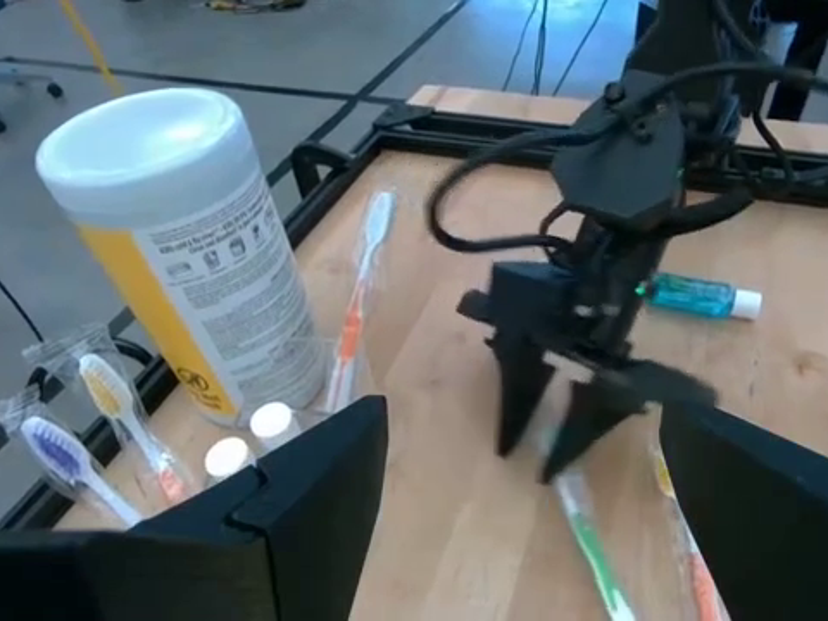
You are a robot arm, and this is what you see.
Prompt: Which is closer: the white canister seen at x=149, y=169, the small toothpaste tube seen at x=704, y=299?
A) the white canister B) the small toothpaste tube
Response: A

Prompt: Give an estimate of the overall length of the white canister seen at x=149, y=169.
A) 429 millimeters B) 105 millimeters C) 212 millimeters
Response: C

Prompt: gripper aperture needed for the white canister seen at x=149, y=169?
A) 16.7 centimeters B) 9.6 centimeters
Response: B

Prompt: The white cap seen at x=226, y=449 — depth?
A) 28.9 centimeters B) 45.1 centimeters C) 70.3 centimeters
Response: A

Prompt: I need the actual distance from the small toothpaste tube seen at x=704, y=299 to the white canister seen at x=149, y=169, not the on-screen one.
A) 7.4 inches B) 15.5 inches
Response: B

